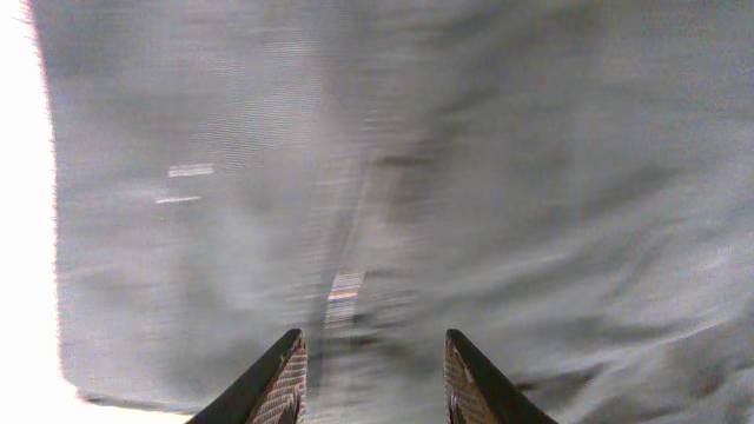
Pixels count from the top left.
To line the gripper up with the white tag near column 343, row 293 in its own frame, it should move 0.6 inches left and 1.4 inches down.
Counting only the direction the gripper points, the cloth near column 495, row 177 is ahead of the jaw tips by 2.8 inches.
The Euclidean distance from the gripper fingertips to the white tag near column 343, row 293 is 3.1 inches.
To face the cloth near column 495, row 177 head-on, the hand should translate 1.9 inches right and 0.7 inches up.
